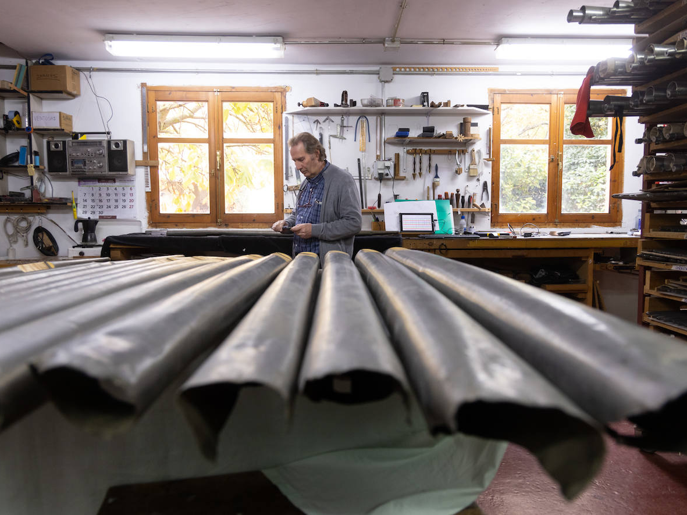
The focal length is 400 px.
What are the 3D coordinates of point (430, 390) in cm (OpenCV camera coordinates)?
(8, 12, 36)

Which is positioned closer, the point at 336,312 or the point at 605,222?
the point at 336,312

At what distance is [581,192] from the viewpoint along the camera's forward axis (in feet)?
16.8

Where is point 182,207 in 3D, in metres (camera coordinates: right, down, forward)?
(-2.01, -0.62, 5.02)

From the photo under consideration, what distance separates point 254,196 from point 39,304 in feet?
15.0

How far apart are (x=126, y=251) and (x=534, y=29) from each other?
15.0ft

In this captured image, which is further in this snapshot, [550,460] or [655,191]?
[655,191]

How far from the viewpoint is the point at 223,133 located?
4.94m

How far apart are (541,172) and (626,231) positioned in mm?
1298

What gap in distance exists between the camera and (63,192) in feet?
16.0

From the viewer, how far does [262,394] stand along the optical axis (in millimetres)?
567

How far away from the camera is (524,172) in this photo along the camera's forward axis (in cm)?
508

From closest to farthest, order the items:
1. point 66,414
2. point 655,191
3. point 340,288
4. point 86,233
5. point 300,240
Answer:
point 66,414
point 340,288
point 655,191
point 300,240
point 86,233

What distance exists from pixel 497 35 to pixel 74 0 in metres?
4.01

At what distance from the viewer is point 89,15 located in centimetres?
369

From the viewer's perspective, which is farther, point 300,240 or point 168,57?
point 168,57

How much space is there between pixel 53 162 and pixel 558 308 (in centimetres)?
562

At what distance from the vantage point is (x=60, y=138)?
4845 mm

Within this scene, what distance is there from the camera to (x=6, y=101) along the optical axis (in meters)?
4.66

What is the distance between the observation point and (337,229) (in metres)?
2.36

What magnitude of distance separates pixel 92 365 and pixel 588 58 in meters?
5.93

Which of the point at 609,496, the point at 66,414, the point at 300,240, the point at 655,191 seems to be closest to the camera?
the point at 66,414

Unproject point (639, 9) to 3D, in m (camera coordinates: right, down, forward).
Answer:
(1.35, -1.13, 1.87)
